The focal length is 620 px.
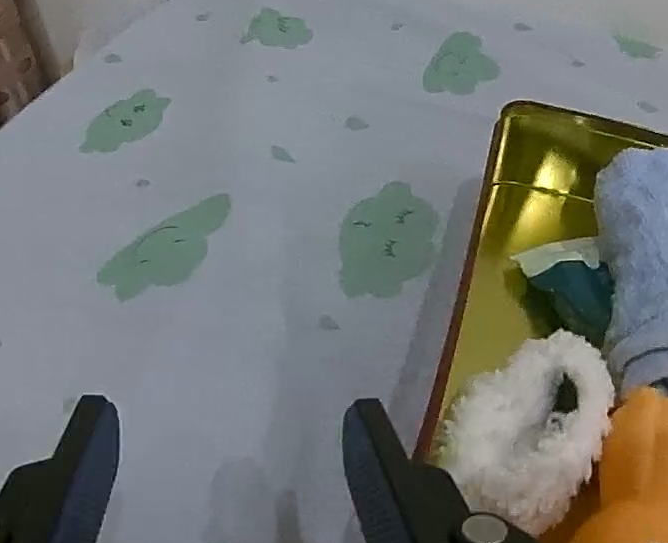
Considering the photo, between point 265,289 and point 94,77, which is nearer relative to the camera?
point 265,289

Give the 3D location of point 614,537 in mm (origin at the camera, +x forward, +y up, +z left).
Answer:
(138, -68, -75)

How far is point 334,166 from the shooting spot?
12.12 inches

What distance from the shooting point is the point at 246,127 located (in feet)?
1.078

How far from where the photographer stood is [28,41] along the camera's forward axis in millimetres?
618

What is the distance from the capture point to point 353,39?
0.394 metres

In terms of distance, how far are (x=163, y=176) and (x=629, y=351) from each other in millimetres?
234

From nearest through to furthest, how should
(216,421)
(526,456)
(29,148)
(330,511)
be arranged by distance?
(526,456), (330,511), (216,421), (29,148)

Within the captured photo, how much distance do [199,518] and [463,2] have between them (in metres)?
0.392

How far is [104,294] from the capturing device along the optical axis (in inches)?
9.88

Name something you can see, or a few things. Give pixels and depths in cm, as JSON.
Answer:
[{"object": "tablecloth", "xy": [200, 317], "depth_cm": 24.3}, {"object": "tabletop", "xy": [160, 357], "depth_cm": 23.0}]

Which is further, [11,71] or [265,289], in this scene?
[11,71]

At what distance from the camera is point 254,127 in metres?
0.328

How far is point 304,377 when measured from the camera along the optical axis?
22.6cm

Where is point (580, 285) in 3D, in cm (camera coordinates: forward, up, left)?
(22.8, -0.6, -9.7)

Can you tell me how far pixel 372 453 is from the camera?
0.101 m

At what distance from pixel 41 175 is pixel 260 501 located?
8.73 inches

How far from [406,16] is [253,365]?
298 mm
